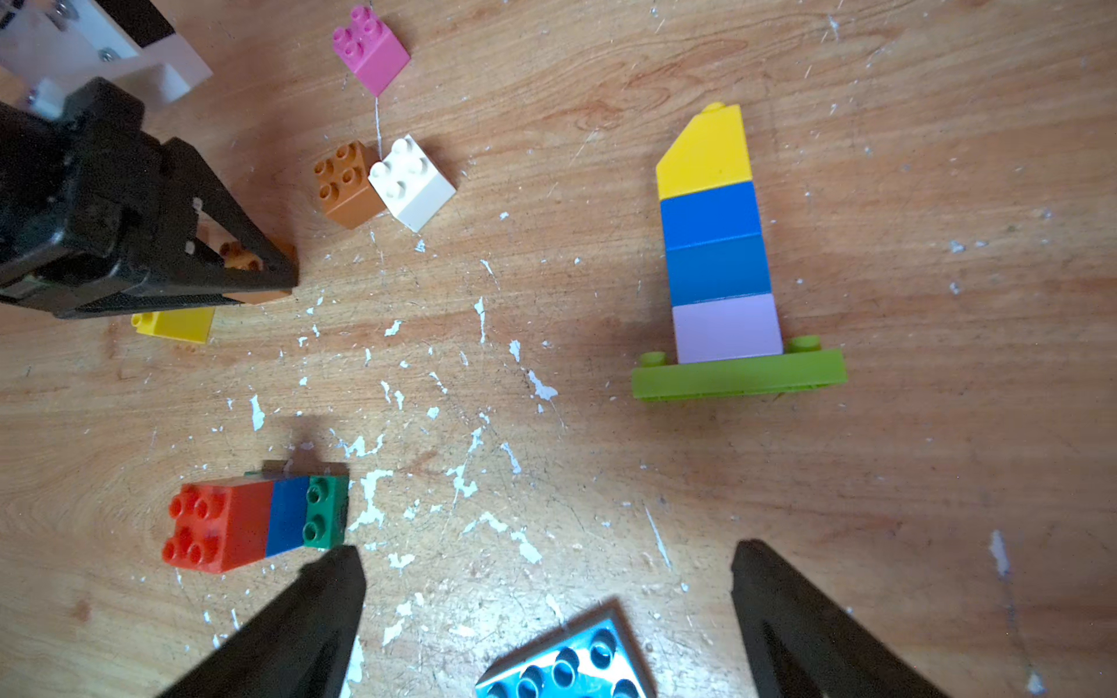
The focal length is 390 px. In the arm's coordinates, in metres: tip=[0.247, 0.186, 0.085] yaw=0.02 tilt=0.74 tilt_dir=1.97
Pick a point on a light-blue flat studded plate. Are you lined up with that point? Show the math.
Light-blue flat studded plate: at (568, 665)
Where the gripper would land if it went straight down: (604, 508)
Gap right in the picture ≈ -0.012 m
Gap up in the picture ≈ -0.050 m
Picture right, in the arm's axes = (cos(yaw), sin(yaw)) = (cos(0.02), sin(0.02)) = (1.000, 0.020)
Picture up, in the arm's axes = (-sin(yaw), cos(yaw)) = (-0.020, 1.000)
Move = gap right * picture right + gap up * picture up = -0.012 * (1.000, 0.020) + (-0.050) * (-0.020, 1.000) = (-0.011, -0.050) m
Target = tip + move = (0.247, 0.186) + (-0.011, -0.050) = (0.236, 0.136) m
Length of the move = sqrt((-0.011)^2 + (-0.050)^2) = 0.051 m
Lined up (within 0.02 m)? 0.051 >= 0.02, so no
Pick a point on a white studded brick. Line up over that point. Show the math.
White studded brick: at (411, 181)
Where the gripper would land if it went straight down: (604, 508)
Gap right in the picture ≈ -0.092 m
Gap up in the picture ≈ 0.145 m
Picture right, in the arm's axes = (cos(yaw), sin(yaw)) = (cos(0.02), sin(0.02)) = (1.000, 0.020)
Picture up, in the arm's axes = (-sin(yaw), cos(yaw)) = (-0.020, 1.000)
Move = gap right * picture right + gap up * picture up = -0.092 * (1.000, 0.020) + 0.145 * (-0.020, 1.000) = (-0.095, 0.143) m
Target = tip + move = (0.247, 0.186) + (-0.095, 0.143) = (0.152, 0.329) m
Length of the move = sqrt((-0.095)^2 + 0.143^2) = 0.172 m
Lined up before moving (within 0.02 m)? 0.172 >= 0.02, so no
